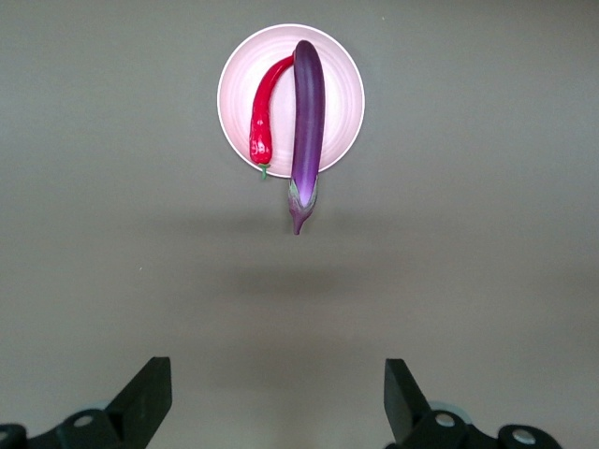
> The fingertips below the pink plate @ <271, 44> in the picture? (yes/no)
Yes.
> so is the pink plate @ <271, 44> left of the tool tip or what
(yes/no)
yes
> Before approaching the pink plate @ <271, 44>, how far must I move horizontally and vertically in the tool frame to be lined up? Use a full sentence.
It's 0.031 metres left and 0.279 metres up in the gripper's frame.
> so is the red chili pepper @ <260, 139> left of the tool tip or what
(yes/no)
yes
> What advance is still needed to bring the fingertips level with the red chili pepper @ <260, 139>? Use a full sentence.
The fingertips would come level with the red chili pepper @ <260, 139> after a forward move of 0.336 metres.
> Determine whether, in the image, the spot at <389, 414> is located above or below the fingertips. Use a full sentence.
In the image, the spot at <389, 414> is below the fingertips.
